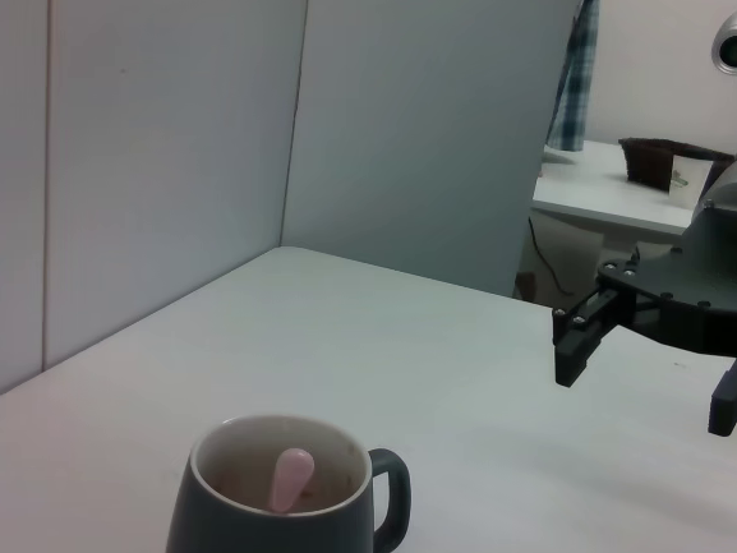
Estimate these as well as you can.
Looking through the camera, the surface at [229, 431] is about 35.7 centimeters away.
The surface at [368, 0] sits 87.4 centimeters from the camera.
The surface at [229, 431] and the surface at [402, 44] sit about 66.0 centimeters from each other.
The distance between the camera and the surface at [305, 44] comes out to 85.9 centimeters.
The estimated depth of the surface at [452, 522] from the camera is 45.8 centimeters.
